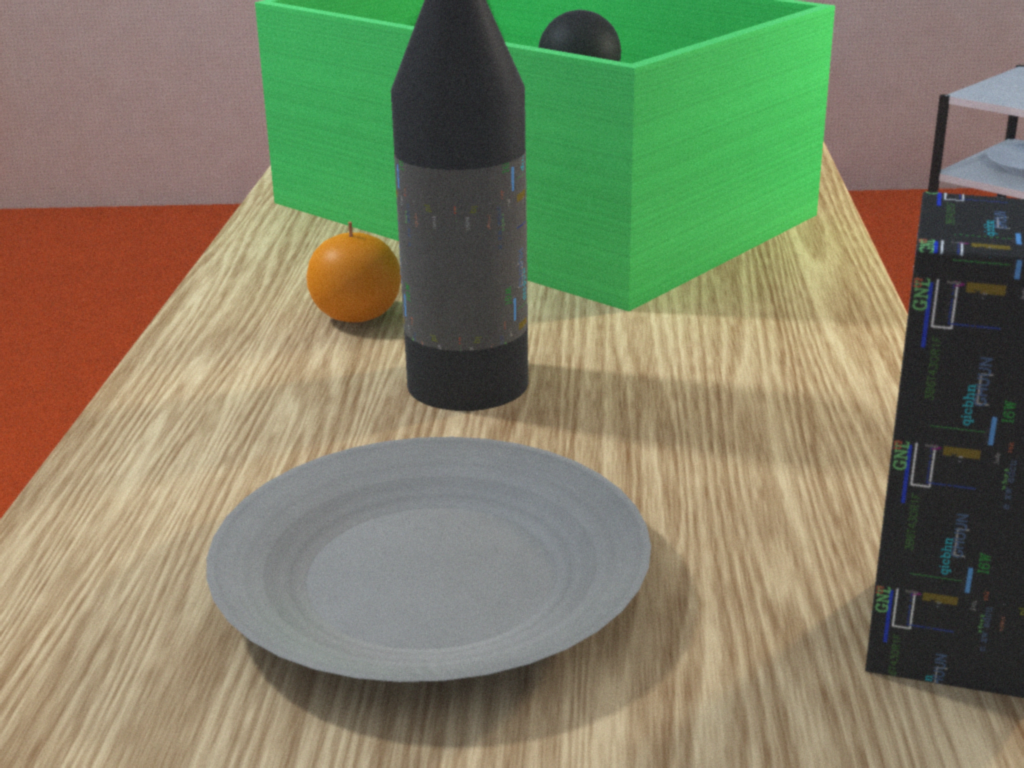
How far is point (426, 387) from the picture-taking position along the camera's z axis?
2.693 feet

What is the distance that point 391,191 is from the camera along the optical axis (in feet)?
3.513

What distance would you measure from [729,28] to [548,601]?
635 millimetres

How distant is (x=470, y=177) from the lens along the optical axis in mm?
755

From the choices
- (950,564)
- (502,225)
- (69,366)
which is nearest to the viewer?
(950,564)

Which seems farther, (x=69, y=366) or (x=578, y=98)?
(x=69, y=366)

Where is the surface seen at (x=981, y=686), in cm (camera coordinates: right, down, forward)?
(19.9, 12.8, 57.6)

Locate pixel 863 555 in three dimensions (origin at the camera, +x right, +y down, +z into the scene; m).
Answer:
(0.174, 0.085, 0.672)

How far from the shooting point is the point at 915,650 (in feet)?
1.896

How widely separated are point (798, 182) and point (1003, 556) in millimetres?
586

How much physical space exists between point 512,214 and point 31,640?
0.345m

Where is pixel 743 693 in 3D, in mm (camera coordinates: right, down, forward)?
(98, 132, 579)

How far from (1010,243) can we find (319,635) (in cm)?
33.2

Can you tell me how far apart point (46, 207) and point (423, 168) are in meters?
3.402

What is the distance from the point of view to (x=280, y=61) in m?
1.105

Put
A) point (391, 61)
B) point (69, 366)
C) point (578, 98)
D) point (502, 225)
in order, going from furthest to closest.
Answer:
point (69, 366) → point (391, 61) → point (578, 98) → point (502, 225)

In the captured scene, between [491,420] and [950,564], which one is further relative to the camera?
[491,420]

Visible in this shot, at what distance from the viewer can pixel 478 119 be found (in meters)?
0.742

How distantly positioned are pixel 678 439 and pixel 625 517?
124 mm

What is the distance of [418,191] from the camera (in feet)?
2.512

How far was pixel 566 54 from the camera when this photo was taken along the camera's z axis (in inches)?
35.98

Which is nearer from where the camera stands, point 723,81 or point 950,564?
point 950,564

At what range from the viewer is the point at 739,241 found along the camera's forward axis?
1.040m
